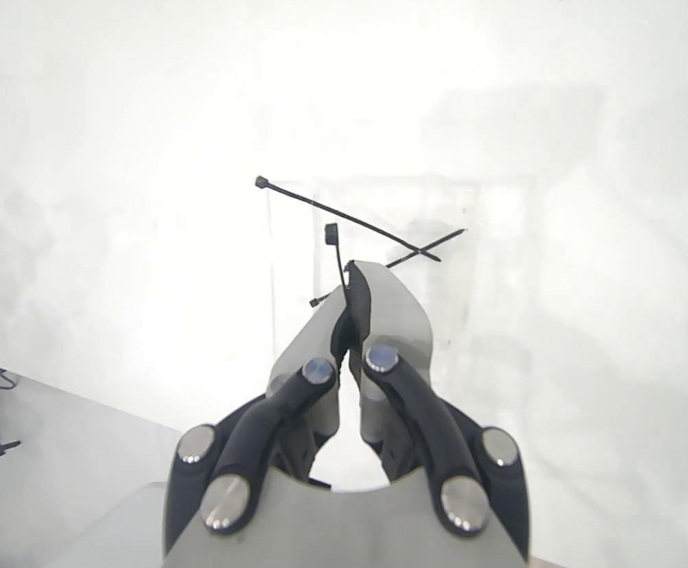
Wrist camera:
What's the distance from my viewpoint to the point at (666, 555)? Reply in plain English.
Its depth is about 14.4 centimeters.
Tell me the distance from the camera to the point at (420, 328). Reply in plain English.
9.6 centimeters from the camera.
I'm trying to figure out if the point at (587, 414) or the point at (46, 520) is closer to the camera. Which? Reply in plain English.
The point at (587, 414), it seems.
